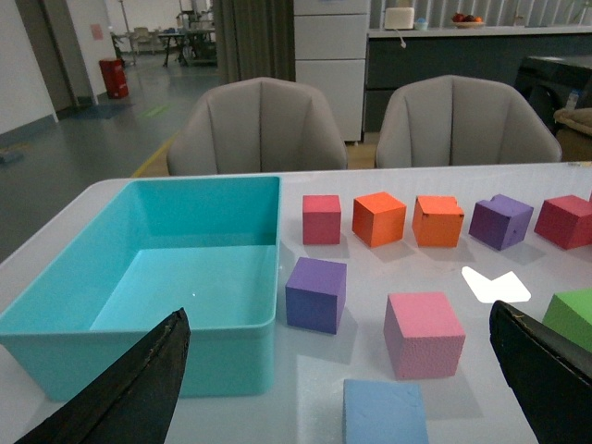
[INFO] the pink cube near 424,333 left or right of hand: right
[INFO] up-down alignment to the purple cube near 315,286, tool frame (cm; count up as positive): -18.6
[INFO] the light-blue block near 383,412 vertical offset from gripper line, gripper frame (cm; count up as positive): -18.9
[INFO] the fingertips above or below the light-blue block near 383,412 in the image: above
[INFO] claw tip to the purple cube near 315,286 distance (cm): 30.3
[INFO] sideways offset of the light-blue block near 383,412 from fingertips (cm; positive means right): +5.7
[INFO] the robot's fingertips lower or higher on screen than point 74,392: higher
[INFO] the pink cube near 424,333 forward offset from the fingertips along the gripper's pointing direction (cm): 16.8
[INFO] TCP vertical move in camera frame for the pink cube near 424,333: down
